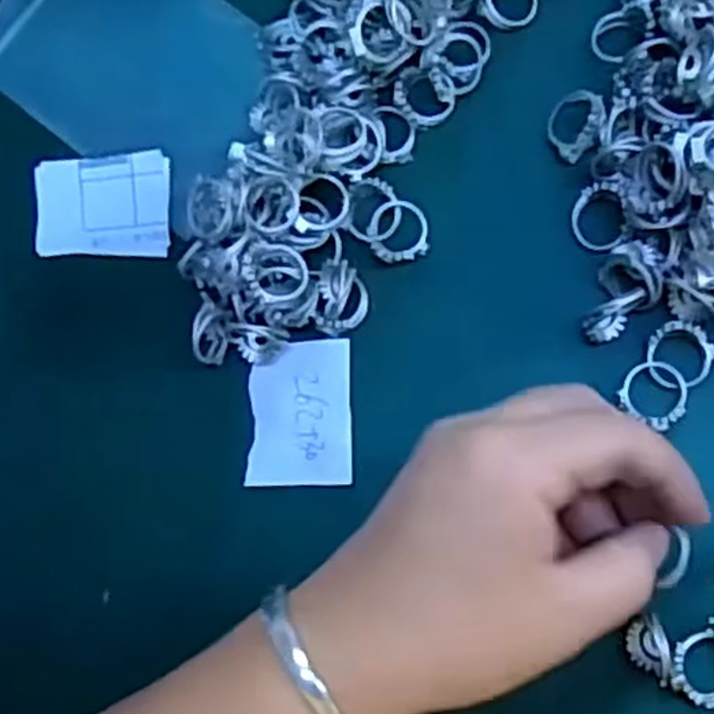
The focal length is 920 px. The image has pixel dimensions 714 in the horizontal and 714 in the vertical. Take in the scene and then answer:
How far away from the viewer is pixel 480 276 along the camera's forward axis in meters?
0.326

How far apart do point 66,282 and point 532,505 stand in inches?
8.33

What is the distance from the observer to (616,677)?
0.941ft

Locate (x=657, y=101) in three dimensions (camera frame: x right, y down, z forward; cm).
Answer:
(10.1, -8.5, 30.6)

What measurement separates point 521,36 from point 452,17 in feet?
0.085

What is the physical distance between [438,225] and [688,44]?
0.101 metres

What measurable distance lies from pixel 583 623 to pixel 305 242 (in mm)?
164

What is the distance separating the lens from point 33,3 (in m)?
0.381

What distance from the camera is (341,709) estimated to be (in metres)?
0.231

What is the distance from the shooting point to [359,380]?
1.080 ft

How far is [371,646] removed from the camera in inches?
9.15

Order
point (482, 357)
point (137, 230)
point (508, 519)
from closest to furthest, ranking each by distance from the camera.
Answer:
point (508, 519) → point (482, 357) → point (137, 230)

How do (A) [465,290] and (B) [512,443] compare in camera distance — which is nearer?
(B) [512,443]

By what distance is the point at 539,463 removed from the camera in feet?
0.761

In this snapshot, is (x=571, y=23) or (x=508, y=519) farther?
(x=571, y=23)

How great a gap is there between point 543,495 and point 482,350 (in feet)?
0.323

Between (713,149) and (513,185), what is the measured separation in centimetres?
7.2

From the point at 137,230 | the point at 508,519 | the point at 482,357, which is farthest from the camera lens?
the point at 137,230

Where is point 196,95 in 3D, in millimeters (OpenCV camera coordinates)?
(-58, -96, 356)

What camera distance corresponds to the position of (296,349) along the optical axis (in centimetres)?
33.4

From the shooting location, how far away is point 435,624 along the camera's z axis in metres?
0.231

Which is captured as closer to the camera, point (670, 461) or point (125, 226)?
point (670, 461)

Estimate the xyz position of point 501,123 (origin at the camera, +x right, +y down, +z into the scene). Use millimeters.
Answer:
(53, -83, 333)
